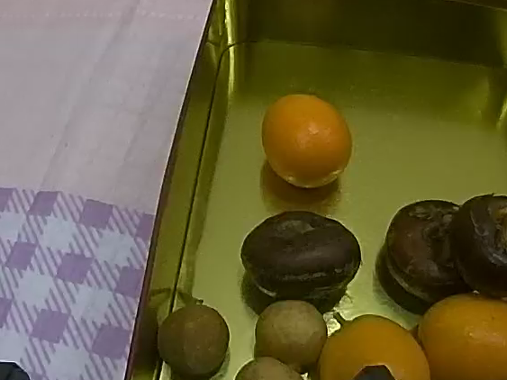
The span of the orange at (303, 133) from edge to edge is 4cm.
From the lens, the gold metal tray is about 25cm away.
